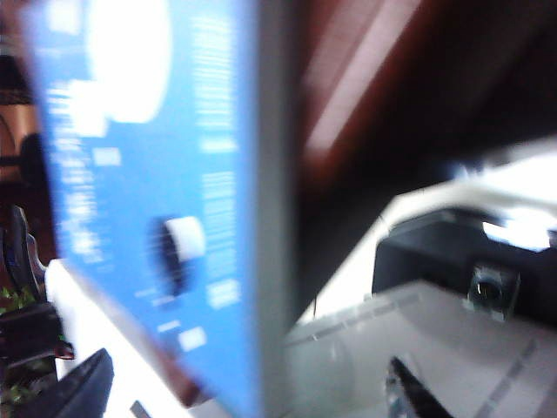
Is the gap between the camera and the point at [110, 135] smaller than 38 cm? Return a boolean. true
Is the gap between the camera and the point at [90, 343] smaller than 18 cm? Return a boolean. false
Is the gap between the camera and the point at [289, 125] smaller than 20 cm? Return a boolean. true
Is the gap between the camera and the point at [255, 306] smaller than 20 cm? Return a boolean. true
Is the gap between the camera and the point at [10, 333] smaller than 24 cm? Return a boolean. false
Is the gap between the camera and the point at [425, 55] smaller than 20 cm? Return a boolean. true
